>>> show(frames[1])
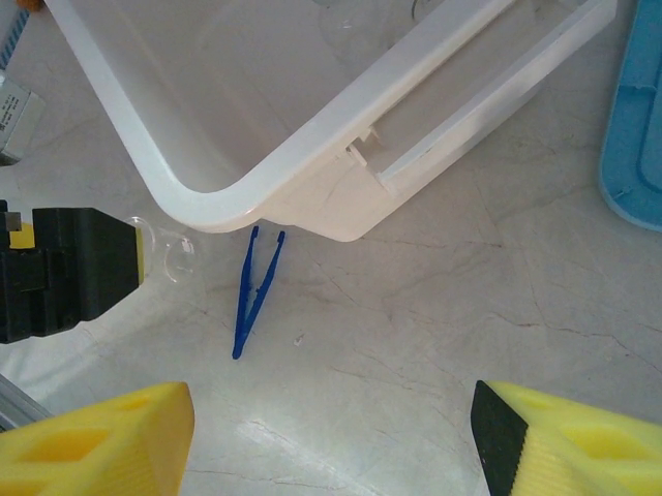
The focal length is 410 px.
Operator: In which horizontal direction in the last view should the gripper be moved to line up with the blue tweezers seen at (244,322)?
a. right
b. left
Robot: b
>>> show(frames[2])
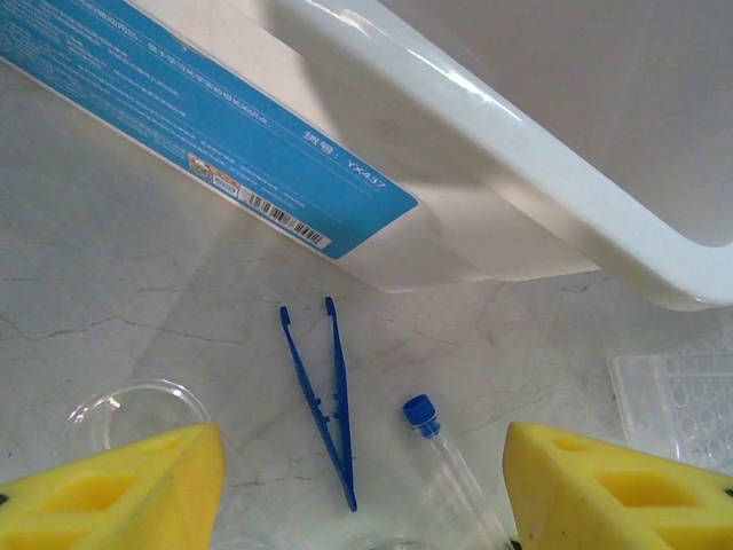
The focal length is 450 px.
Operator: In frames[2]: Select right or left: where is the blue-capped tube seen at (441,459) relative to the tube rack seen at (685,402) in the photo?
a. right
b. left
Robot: b
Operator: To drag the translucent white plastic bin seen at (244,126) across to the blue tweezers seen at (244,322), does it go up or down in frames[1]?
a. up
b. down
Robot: b
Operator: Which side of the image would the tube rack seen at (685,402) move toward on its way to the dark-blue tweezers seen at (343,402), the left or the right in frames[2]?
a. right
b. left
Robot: b
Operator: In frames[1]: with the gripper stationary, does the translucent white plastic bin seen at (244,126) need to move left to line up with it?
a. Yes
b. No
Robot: b
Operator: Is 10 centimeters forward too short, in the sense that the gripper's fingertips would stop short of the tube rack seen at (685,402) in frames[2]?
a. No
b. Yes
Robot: b
